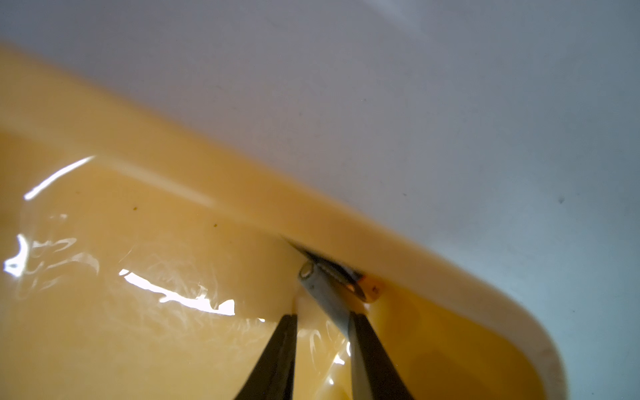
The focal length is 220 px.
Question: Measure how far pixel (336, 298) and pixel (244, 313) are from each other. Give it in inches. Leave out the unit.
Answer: 1.6

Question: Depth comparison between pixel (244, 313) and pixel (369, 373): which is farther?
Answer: pixel (244, 313)

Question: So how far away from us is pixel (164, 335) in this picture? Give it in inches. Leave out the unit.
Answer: 3.5

